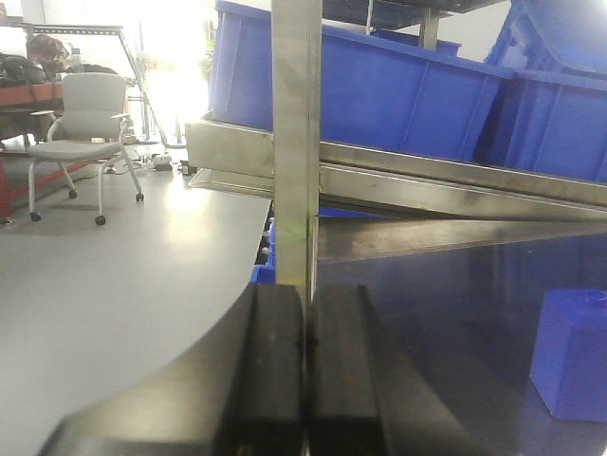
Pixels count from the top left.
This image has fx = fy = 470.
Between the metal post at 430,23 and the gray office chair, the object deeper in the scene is the gray office chair.
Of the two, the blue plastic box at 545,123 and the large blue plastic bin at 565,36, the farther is the large blue plastic bin.
